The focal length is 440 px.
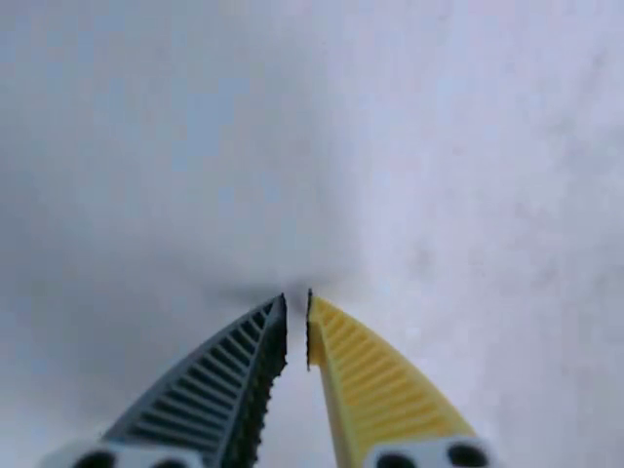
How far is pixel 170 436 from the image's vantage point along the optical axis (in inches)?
3.14

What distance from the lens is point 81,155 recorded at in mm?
124

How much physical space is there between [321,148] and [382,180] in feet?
0.064

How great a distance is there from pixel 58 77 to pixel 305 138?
0.068 meters

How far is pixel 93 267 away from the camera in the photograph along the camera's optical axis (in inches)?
5.23

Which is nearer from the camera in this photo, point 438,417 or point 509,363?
point 438,417

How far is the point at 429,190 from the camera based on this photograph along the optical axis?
0.408ft

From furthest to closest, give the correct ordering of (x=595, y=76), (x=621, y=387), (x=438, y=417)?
(x=621, y=387)
(x=595, y=76)
(x=438, y=417)

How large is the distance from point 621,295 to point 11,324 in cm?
18.6

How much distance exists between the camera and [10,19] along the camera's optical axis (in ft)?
0.376

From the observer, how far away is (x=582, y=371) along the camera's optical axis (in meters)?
0.137

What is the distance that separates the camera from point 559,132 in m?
0.119

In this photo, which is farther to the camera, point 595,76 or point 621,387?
point 621,387

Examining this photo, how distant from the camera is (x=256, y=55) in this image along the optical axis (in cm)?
11.6

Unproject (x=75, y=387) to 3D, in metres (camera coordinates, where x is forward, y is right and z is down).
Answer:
(0.144, -0.077, 0.050)

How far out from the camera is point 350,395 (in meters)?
0.092

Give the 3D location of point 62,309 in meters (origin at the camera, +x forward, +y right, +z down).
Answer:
(0.137, -0.077, 0.023)

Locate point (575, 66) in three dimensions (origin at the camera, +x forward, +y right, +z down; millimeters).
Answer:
(115, 69, -44)

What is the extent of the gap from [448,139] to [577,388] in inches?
3.50

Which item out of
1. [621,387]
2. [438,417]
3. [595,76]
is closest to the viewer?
[438,417]

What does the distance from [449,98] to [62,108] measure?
10.5 cm

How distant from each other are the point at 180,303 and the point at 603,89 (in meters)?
0.133
